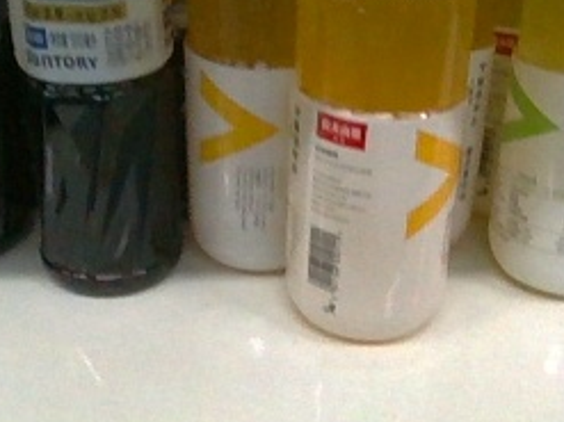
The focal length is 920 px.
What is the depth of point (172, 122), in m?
0.38
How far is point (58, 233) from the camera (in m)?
0.39
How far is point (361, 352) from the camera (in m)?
0.36
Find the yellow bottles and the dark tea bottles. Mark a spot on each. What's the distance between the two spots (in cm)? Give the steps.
Yellow bottles: pixel (380, 96), depth ≈ 31.4 cm
Dark tea bottles: pixel (87, 28), depth ≈ 33.6 cm
Difference in the image plane ≈ 10.7 cm
Depth difference = 33.6 − 31.4 = 2.2 cm
Total distance = √(difference in the image plane² + depth difference²) = √(10.7² + 2.2²) = 10.9 cm
